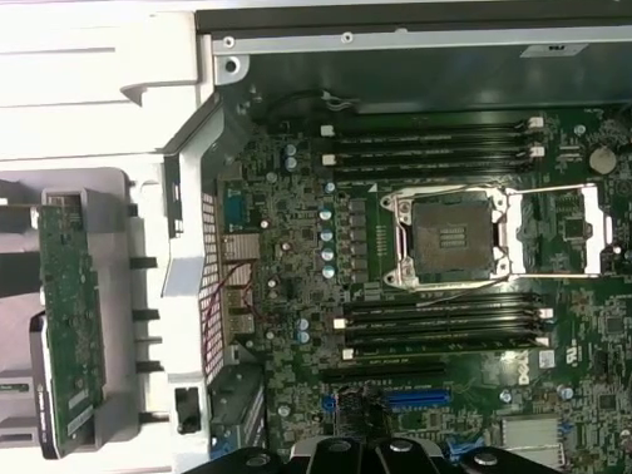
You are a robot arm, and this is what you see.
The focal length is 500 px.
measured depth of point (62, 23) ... 38.4 centimeters
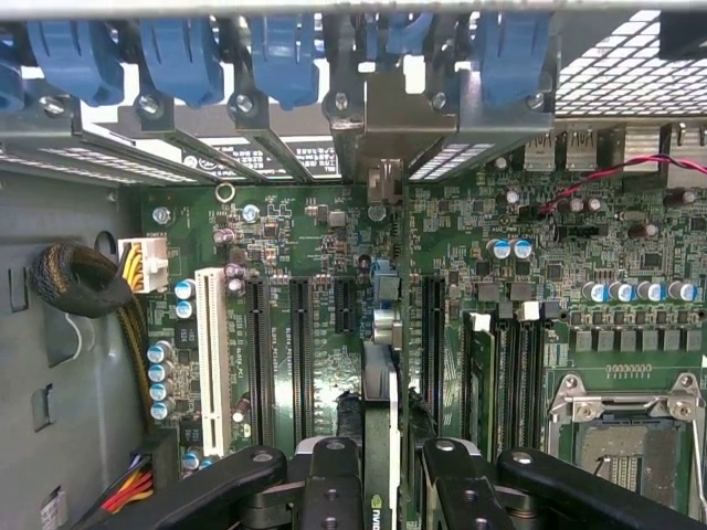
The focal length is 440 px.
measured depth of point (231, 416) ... 20.5 centimeters
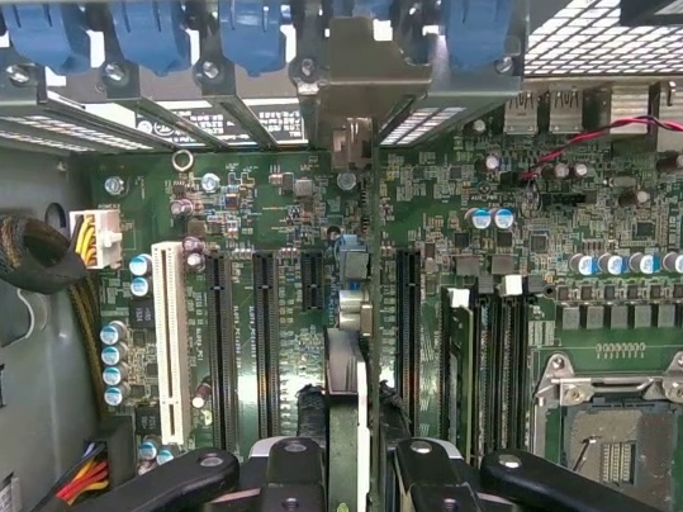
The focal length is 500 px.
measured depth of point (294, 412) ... 22.2 centimeters
